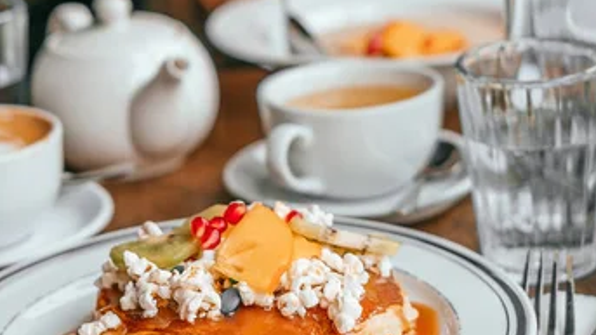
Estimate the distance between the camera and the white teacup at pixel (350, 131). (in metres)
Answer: 1.20 m.
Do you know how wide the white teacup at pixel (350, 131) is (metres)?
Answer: It's about 0.10 m across.
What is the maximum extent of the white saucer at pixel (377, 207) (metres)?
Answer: 0.15 m end to end.
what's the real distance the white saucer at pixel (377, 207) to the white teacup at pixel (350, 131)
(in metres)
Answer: Straight line: 0.05 m.
